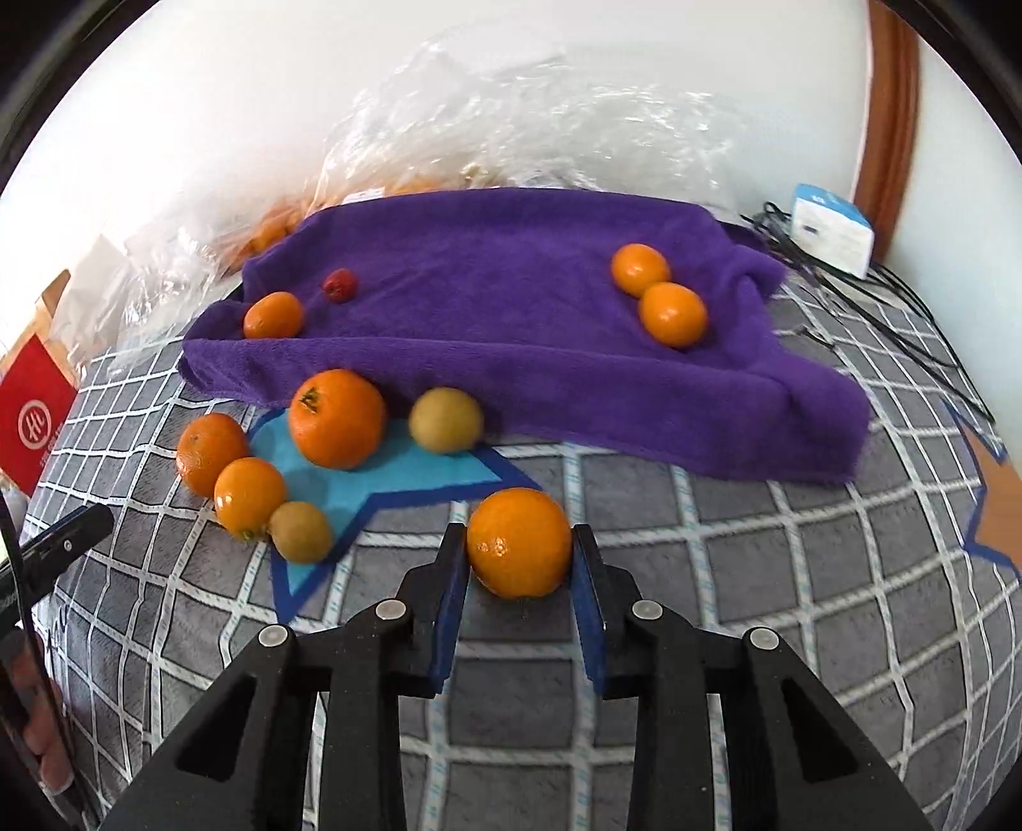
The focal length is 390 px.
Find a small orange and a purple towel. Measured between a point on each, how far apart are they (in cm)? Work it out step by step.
Small orange: pixel (519, 532), depth ≈ 9.8 cm
Purple towel: pixel (491, 295), depth ≈ 21.8 cm
Difference in the image plane ≈ 10.7 cm
Depth difference = 21.8 - 9.8 = 12.0 cm
Straight-line distance = sqrt(difference in the image plane^2 + depth difference^2) = sqrt(10.7^2 + 12.0^2) = 16.1 cm
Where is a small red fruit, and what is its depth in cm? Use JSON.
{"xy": [342, 284], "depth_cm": 22.2}
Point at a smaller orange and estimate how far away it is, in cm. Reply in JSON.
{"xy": [637, 266], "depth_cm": 19.5}
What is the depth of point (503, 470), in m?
0.152
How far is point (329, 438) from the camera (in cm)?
13.6
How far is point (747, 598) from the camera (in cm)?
11.0
